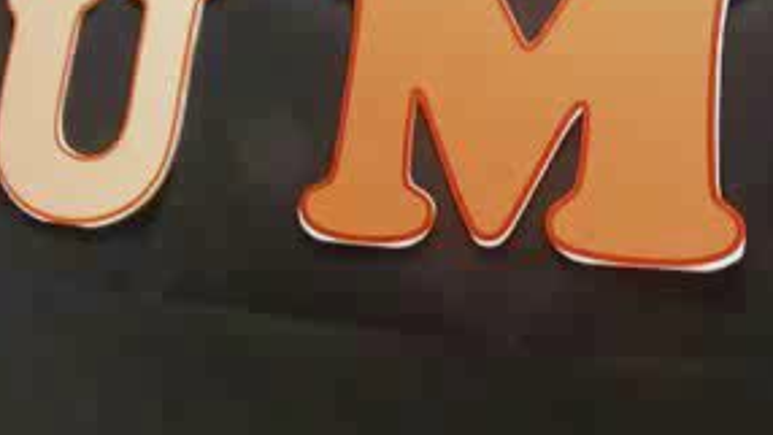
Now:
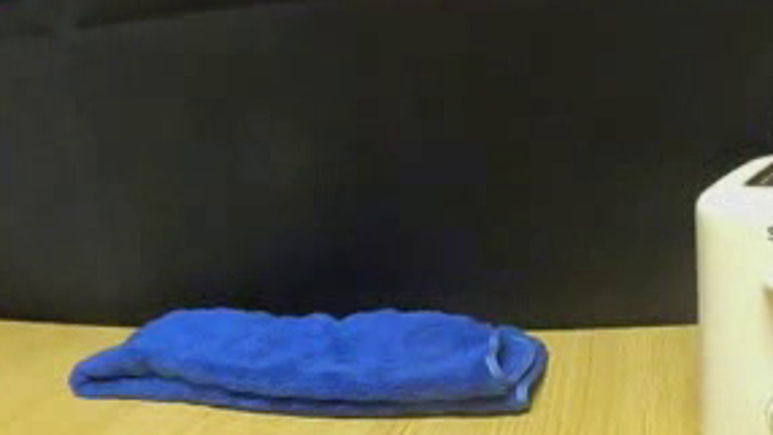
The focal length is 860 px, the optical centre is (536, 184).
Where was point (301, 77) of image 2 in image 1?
[394, 394]
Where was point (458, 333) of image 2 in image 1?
out of view
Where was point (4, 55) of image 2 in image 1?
[74, 294]
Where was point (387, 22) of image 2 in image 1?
[492, 360]
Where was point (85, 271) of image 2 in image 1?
out of view
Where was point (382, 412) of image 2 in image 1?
out of view
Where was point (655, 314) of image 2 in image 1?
out of view
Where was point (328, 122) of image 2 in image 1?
out of view
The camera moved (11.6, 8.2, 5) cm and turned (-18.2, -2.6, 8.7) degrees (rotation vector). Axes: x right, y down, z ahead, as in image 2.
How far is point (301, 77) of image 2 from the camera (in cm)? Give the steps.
In image 1: (394, 394)
Lens distortion: too large to triangulate
Depth: about 66.0 cm
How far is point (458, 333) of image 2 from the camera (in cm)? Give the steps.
In image 1: out of view, so can't triangulate
Depth: about 62.1 cm
